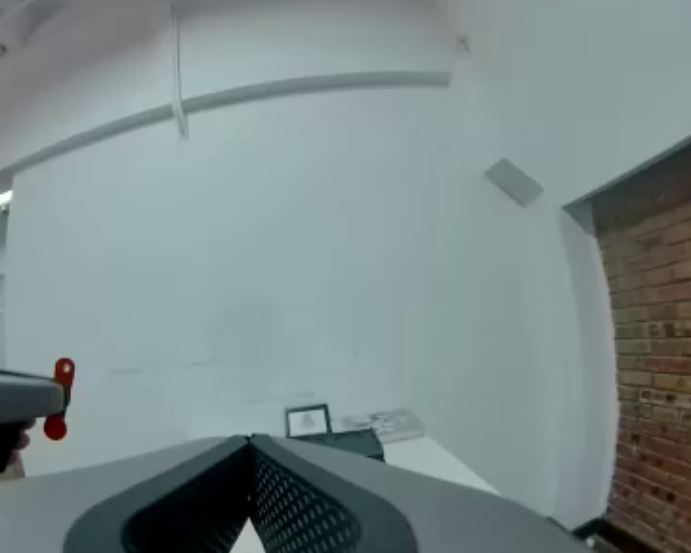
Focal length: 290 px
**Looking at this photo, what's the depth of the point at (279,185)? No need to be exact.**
1.05 m

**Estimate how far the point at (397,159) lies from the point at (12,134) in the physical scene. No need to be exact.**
1.98 m

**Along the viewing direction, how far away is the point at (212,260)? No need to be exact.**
0.95 m

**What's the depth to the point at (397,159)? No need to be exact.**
1.16 m

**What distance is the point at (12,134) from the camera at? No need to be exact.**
0.82 m

